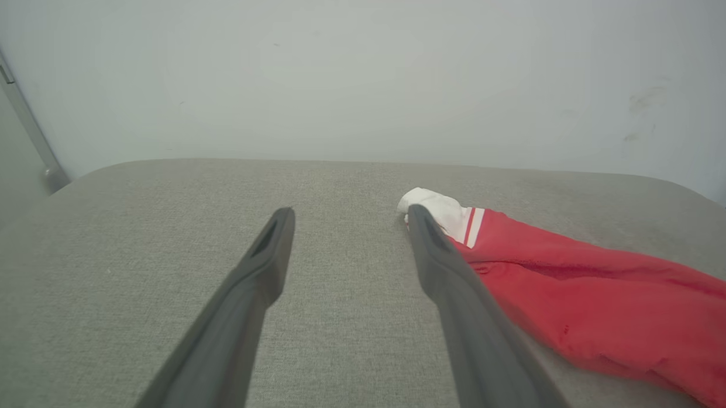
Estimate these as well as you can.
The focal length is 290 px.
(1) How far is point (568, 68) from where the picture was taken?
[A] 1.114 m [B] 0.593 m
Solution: B
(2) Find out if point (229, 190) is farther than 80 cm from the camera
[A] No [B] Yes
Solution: A
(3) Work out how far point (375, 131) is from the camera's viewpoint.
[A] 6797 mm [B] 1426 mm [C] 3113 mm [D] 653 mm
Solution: D
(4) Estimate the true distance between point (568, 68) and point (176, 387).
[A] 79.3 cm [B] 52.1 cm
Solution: A
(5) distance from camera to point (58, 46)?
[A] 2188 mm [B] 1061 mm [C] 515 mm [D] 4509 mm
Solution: C
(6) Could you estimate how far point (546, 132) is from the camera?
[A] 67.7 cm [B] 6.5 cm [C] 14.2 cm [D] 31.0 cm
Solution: A
